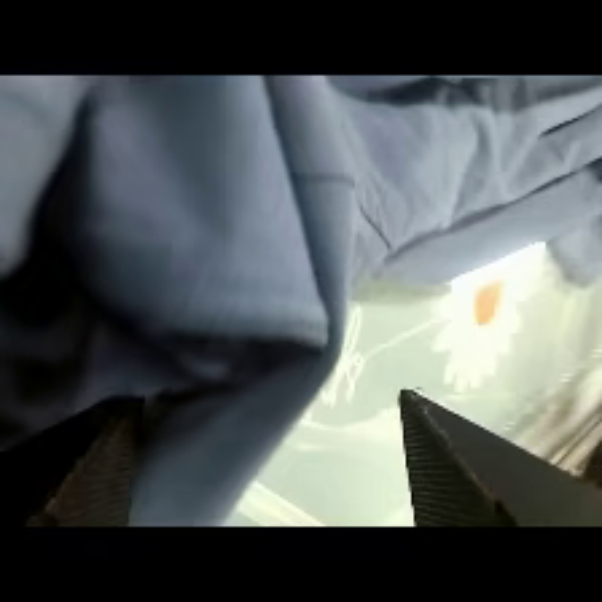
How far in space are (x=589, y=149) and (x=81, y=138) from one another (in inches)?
14.41

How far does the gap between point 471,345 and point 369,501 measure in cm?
11.4

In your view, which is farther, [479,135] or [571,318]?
[571,318]

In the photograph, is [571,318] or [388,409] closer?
[388,409]

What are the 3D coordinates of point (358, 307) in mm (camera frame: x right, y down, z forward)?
(36, -2, 294)

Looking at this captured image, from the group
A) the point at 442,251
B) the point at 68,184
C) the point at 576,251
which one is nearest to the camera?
the point at 68,184

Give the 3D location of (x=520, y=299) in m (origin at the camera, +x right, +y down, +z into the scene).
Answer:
(0.156, -0.008, 0.421)

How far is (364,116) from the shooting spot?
25.8cm

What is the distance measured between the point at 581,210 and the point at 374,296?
226mm

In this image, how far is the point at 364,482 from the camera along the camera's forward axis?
0.334 meters

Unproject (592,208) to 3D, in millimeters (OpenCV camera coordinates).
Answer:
(222, -73, 458)

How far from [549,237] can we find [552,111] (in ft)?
0.276

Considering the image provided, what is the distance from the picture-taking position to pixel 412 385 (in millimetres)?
346

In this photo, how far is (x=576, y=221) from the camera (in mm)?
444

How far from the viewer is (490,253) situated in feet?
1.195

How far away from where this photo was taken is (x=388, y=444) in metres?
0.342

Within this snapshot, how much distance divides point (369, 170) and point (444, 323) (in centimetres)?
12.2

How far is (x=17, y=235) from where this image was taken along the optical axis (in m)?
0.165

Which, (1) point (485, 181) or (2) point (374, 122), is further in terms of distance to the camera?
(1) point (485, 181)

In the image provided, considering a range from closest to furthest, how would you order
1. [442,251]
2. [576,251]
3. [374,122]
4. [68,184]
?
[68,184], [374,122], [442,251], [576,251]

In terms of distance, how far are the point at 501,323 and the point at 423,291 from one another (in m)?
0.105

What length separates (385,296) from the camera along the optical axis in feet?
1.007

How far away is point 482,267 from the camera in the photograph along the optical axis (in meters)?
0.367
